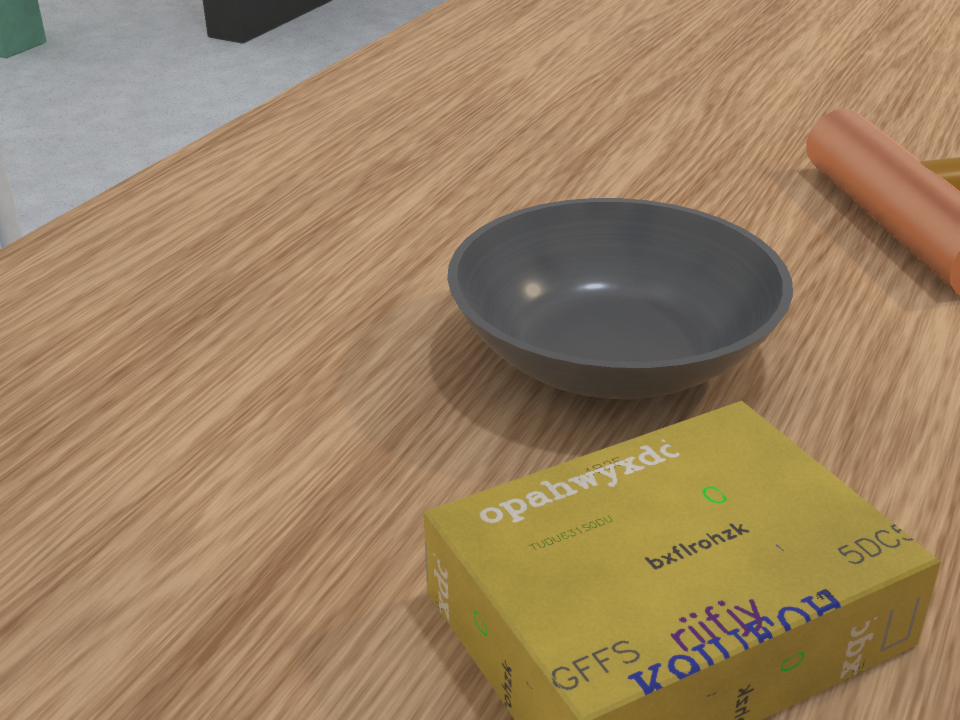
Compute the depth difference, the bowl at (619,294) minus the box at (676,578).
(1) 3.1 in
(2) 5.8 in
(3) 1.6 in
(4) 10.8 in
2
Compute the depth difference, the point at (725,400) minus the point at (878,549).
(1) 24.0 in
(2) 3.8 in
(3) 7.0 in
(4) 12.9 in
2
Compute the depth difference, the point at (213,87) minus the point at (815,70).
(1) 155.6 in
(2) 78.5 in
2
Compute the depth difference, the point at (217,28) minus the point at (769,478).
(1) 58.0 in
(2) 100.7 in
(3) 175.0 in
(4) 33.4 in
2
Need depth of the point at (803,180) from the camera.
(1) 12.8 in
(2) 8.5 in
(3) 5.7 in
(4) 19.1 in
4
What's the as-the-crow-flies distance from the box at (676,578) to the bowl at (619,294)?
(1) 6.4 in
(2) 3.4 in
1
How distant is the point at (878,549) from the point at (725,400)?
(1) 0.8 in
(2) 4.0 in
(3) 1.8 in
(4) 8.7 in
2
